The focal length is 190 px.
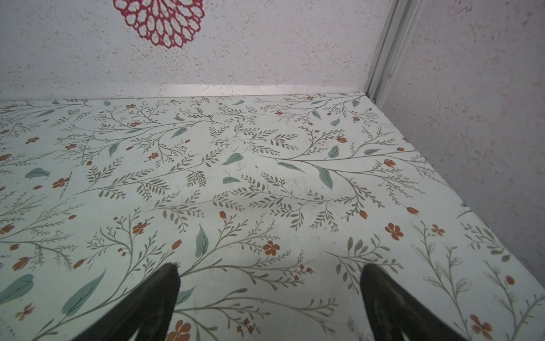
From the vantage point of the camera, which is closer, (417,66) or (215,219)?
(215,219)

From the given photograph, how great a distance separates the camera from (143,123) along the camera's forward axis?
13.46 inches

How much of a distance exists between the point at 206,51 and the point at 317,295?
0.456 metres

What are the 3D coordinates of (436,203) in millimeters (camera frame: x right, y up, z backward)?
(193, -42, -221)

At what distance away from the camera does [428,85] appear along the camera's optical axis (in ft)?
1.104

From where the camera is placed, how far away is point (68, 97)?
17.65 inches

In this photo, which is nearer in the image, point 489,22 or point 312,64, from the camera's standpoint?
point 489,22

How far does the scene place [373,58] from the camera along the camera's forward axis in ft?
1.408

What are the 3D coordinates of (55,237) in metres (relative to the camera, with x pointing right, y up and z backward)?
(-0.216, -0.068, -0.190)

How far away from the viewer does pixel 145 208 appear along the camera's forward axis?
0.215 metres

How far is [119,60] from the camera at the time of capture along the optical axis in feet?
1.355

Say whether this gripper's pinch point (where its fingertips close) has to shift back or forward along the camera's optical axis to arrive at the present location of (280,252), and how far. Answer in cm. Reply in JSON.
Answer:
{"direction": "forward", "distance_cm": 8.7}

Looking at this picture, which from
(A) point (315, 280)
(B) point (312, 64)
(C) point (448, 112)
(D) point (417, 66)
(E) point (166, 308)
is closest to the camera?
(E) point (166, 308)

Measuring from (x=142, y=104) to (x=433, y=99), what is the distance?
0.550m

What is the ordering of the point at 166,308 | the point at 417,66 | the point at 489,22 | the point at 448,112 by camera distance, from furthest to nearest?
the point at 417,66
the point at 448,112
the point at 489,22
the point at 166,308

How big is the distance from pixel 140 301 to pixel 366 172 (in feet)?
0.856

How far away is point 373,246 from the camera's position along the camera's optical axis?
0.609 feet

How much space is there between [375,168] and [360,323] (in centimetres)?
17.8

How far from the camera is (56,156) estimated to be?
0.908 ft

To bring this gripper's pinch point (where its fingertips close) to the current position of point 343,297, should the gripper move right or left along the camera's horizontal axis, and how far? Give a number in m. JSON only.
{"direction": "right", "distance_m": 0.061}

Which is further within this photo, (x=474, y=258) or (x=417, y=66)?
(x=417, y=66)

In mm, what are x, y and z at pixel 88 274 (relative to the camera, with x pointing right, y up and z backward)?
(-161, -90, -167)

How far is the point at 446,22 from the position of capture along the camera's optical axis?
0.987ft

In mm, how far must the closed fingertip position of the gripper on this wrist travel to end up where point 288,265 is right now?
88

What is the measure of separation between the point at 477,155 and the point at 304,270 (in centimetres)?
29.1

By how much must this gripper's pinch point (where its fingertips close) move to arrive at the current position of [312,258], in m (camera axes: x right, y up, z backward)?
(0.040, -0.031, -0.083)
